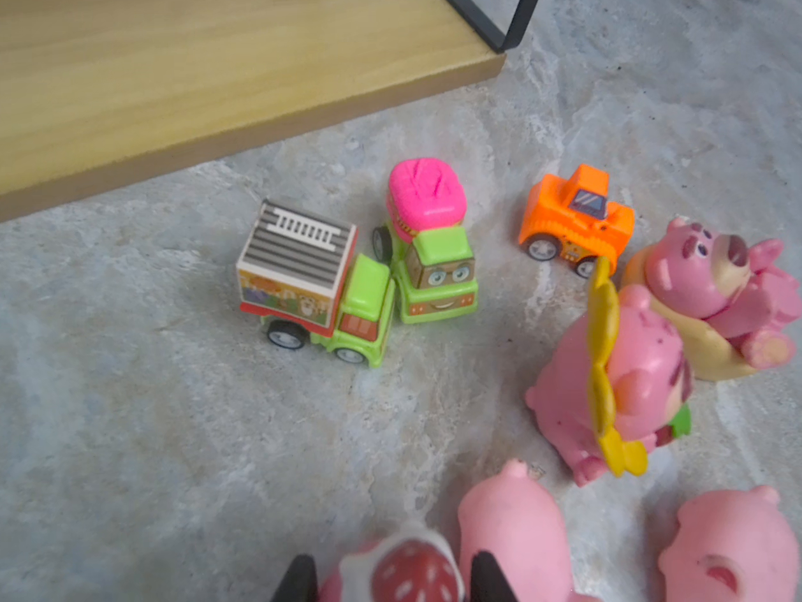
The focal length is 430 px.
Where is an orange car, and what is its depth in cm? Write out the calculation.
Location: (575, 225)
Edge pixels: (527, 200), (630, 237)
Size in the image = sqrt((630 - 527)^2 + (237 - 200)^2) = 109 px
True size: about 4.3 cm
Depth = focal length * true size / size in the image = 430 * 4.3 / 109 = 17.0 cm
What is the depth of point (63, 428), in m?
0.128
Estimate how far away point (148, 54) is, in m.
0.181
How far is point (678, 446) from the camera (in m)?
0.162
